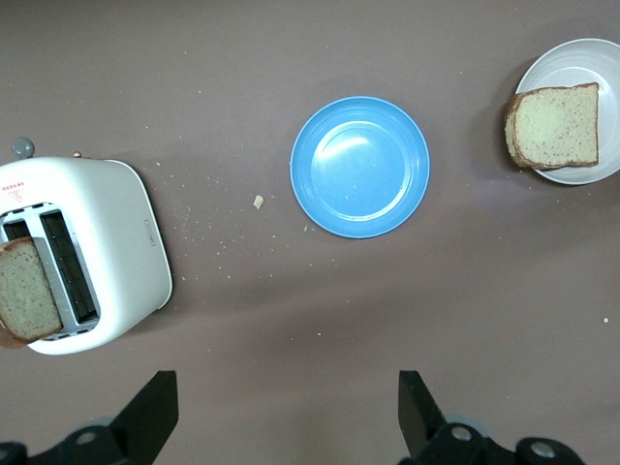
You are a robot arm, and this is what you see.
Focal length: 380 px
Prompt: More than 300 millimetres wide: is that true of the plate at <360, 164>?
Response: No.

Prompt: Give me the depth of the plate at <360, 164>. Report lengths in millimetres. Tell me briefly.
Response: Close to 544 millimetres.

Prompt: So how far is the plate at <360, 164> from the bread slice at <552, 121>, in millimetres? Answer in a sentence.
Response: That's roughly 268 millimetres.

